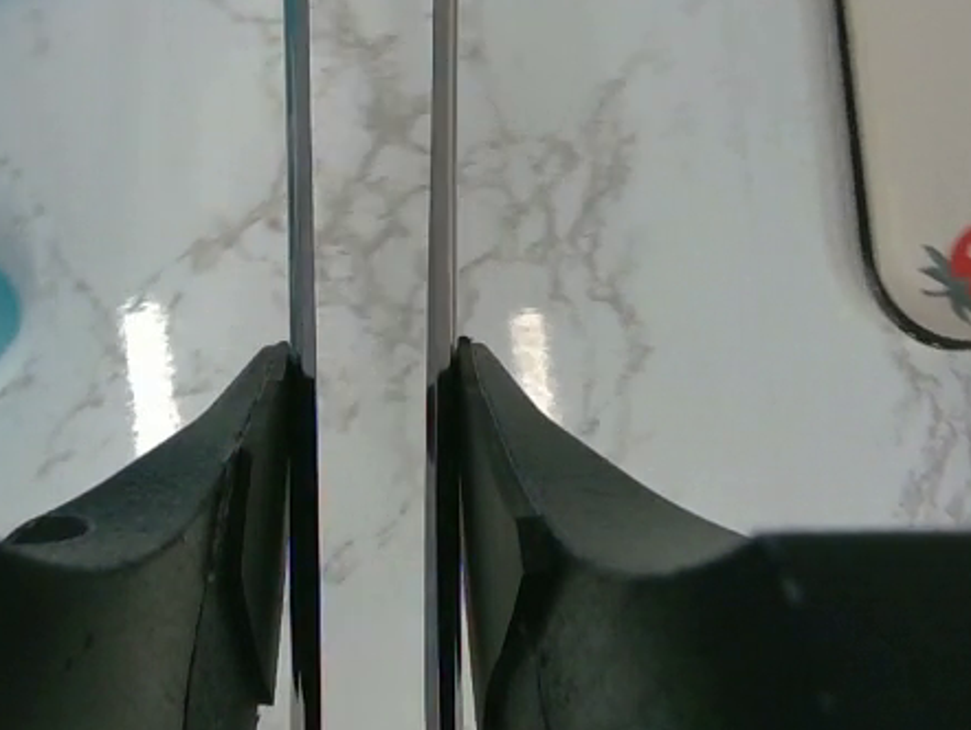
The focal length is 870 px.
(1) Splitting the image down the middle and listing items per half, on which half's list, right or left, does the tray @ (965,56) not appear?
Solution: left
(2) To protect a centred gripper from the tray @ (965,56), on which side should a bumper pad go, right or left?
Solution: right
